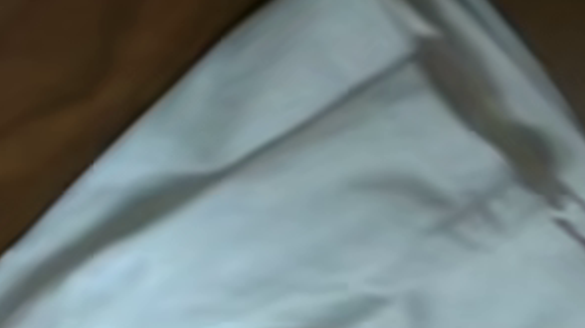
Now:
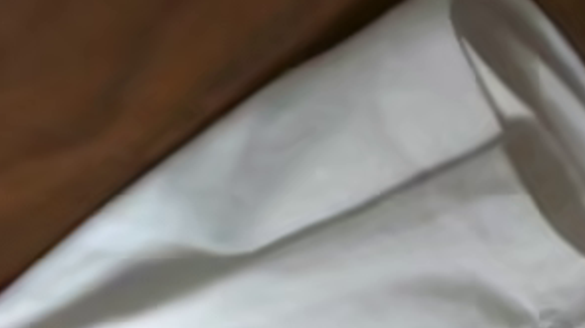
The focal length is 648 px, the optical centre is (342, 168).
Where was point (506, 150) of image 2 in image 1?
[420, 62]
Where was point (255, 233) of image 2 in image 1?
[229, 151]
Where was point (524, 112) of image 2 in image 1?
[432, 32]
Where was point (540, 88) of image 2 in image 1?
[443, 12]
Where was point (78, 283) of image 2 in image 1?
[87, 219]
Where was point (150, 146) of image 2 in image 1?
[139, 92]
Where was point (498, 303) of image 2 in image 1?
[426, 190]
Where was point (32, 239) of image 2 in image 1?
[45, 185]
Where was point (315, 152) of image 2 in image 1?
[272, 80]
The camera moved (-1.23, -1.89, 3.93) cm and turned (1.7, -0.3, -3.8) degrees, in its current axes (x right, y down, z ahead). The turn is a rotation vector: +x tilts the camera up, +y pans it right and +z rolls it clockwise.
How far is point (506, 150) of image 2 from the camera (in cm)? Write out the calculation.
Match in image 1: (420, 62)
Lens distortion: small
With the camera's turn undone = (420, 62) rotated by (-1.7, 0.3, 3.8) degrees = (429, 87)
Disparity in x = 429 − 506 = -77 px
Pixels from centre = 429 − 342 = 87 px
Depth = (focal length × move right − pixels from centre × move ahead) / disparity = (648 × (-1.23) − 87 × 3.93) / (-77) = (-797.04 − 341.91) / (-77) = -1138.95 / (-77) = 14.8 cm
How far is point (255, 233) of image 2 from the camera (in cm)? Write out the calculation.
Match in image 1: (229, 151)
Lens distortion: small
With the camera's turn undone = (229, 151) rotated by (-1.7, 0.3, 3.8) degrees = (233, 163)
Disparity in y = 163 − 233 = -70 px
Pixels from centre = 163 − 168 = -5 px
Depth = (focal length × move down − pixels from centre × move ahead) / disparity = (648 × (-1.89) − (-5) × 3.93) / (-70) = (-1224.72 − (-19.65)) / (-70) = -1205.07 / (-70) = 17.2 cm
